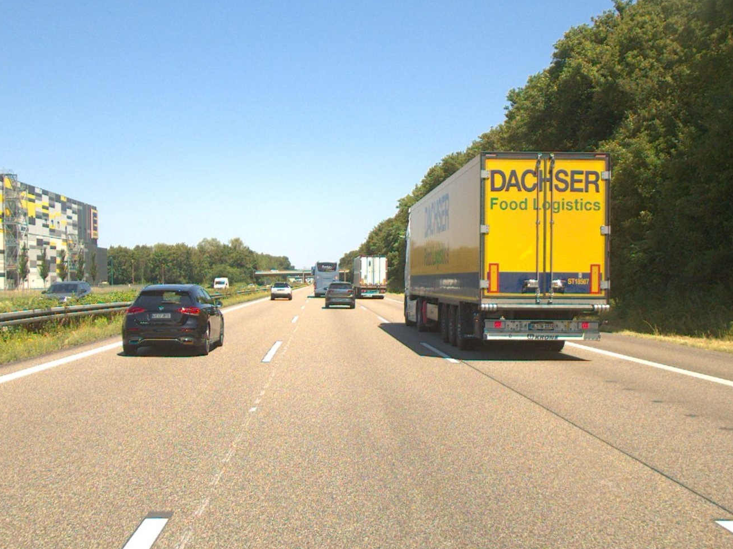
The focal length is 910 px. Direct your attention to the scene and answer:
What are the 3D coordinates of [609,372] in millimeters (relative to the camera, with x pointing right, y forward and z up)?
(4162, 15808, -1602)

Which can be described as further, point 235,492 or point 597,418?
point 597,418

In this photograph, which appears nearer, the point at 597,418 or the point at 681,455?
the point at 681,455

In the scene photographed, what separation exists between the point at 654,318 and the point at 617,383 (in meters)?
19.7

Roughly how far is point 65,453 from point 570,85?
159ft

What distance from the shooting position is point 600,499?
663cm

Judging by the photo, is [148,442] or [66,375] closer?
[148,442]

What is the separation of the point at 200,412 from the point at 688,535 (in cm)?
642

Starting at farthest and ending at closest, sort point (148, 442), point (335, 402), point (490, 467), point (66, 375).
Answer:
point (66, 375) → point (335, 402) → point (148, 442) → point (490, 467)

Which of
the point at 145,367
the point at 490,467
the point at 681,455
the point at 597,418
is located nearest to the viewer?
the point at 490,467

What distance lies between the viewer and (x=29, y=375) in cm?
1468

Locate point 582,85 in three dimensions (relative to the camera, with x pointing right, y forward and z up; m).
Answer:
(12.45, 53.05, 10.38)

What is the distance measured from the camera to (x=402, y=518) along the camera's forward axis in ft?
19.8

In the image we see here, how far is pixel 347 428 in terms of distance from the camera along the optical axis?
31.6ft

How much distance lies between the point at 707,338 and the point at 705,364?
28.3ft

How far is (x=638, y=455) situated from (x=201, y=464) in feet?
12.7

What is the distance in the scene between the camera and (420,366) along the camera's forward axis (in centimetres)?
1669

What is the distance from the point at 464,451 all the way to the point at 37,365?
35.3 ft

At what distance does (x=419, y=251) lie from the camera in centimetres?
2911

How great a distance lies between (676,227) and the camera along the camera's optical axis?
35025 millimetres

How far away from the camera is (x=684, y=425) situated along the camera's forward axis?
9.91 metres

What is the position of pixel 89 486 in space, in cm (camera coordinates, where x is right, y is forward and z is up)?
(-209, 680, -154)

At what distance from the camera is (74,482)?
6.91 meters
